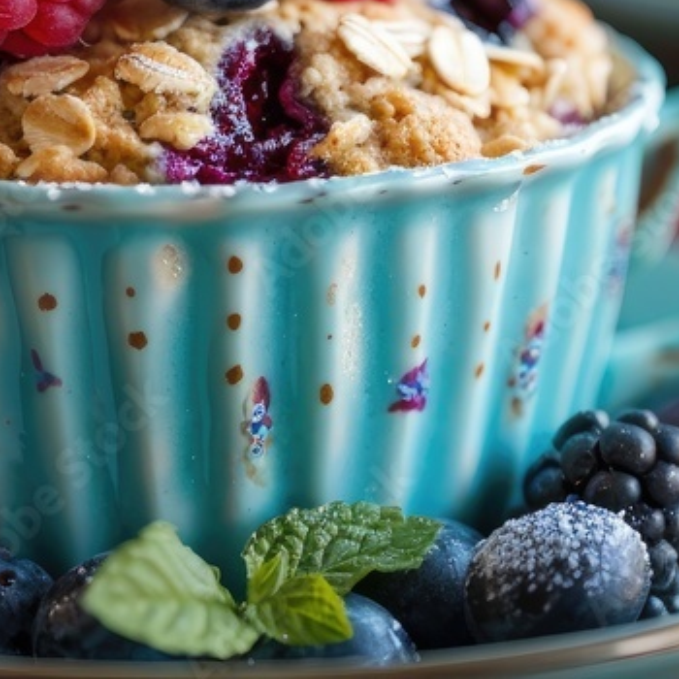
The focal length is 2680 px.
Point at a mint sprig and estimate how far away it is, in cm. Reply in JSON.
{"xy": [276, 581], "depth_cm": 23.1}
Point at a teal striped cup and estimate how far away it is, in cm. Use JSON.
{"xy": [264, 313], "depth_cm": 23.7}
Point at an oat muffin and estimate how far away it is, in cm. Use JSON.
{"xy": [212, 86], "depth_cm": 24.2}
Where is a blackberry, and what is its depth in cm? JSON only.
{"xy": [650, 497], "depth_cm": 24.5}
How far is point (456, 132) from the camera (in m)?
0.24
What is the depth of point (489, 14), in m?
0.26
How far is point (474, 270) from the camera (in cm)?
24.2
